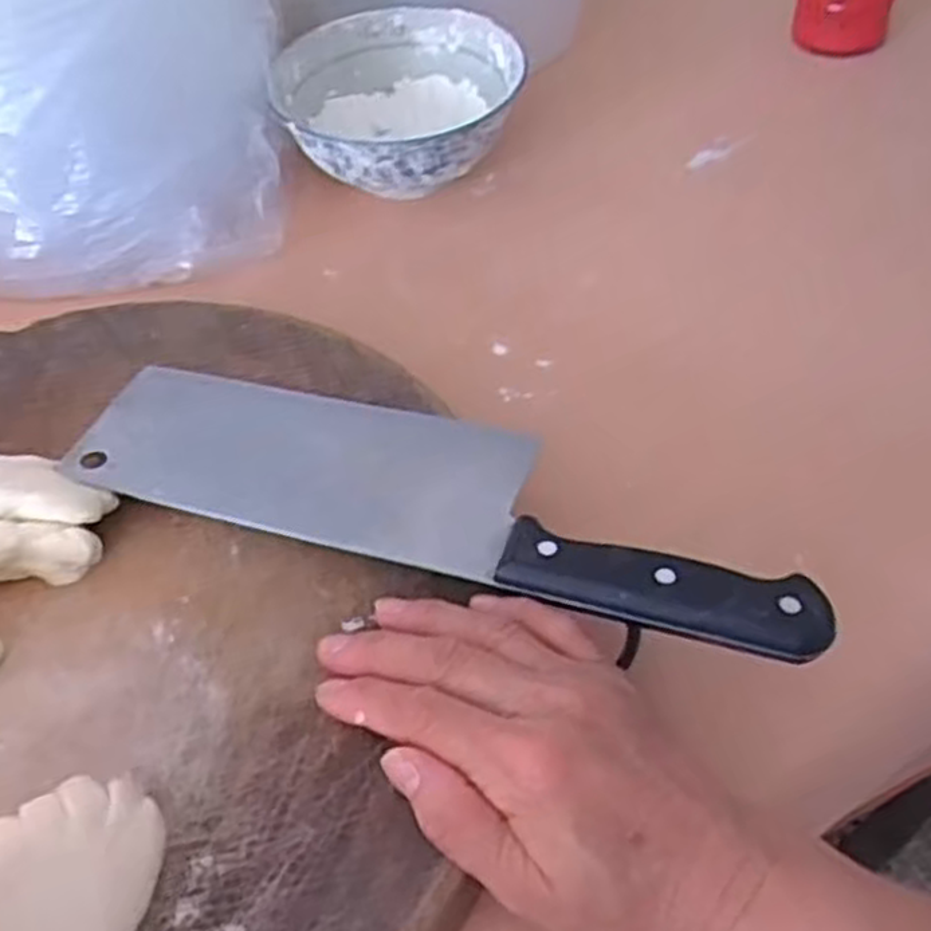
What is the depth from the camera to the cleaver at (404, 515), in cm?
37.6
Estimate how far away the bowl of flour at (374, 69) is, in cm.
58.5
